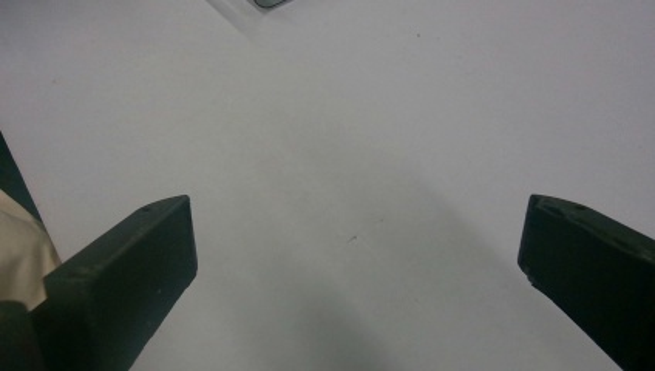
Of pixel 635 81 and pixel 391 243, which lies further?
pixel 635 81

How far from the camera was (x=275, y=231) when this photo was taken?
0.175 metres

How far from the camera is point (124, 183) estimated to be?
0.187 metres

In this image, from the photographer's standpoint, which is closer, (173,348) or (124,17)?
(173,348)

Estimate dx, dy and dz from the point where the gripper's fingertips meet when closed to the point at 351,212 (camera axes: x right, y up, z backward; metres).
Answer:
(0.004, -0.008, -0.069)

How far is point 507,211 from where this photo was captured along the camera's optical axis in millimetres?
184

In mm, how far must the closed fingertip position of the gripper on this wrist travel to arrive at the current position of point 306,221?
70

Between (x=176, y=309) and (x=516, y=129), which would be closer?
(x=176, y=309)

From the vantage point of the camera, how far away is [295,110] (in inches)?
8.44

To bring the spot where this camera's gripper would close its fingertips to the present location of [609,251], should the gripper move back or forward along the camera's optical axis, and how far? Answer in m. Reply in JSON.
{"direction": "back", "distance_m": 0.046}

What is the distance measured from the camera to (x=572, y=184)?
0.634ft

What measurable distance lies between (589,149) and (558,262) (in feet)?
0.558

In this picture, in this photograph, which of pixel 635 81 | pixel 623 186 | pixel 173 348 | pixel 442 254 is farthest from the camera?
pixel 635 81

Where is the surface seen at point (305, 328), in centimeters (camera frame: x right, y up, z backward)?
(-1.0, -6.6, -15.4)

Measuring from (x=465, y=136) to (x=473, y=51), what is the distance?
8.0 centimetres

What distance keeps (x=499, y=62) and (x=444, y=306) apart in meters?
0.180

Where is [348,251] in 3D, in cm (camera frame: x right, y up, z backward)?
(1.1, -3.4, -17.1)

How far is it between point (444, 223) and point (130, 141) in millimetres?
188

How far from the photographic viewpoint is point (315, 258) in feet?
0.555

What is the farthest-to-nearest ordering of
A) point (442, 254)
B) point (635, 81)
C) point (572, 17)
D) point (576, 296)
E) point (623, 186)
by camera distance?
point (572, 17), point (635, 81), point (623, 186), point (442, 254), point (576, 296)

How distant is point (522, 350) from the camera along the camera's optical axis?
0.497ft

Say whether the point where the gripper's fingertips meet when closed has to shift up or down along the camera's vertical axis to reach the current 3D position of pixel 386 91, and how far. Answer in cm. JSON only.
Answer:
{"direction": "up", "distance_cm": 6.9}

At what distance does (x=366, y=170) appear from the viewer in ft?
0.637

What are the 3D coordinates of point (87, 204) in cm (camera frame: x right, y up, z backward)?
(-13.0, -1.1, -18.1)

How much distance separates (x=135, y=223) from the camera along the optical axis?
2.88 inches

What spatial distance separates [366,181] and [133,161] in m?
0.135

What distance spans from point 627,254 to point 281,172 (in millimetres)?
155
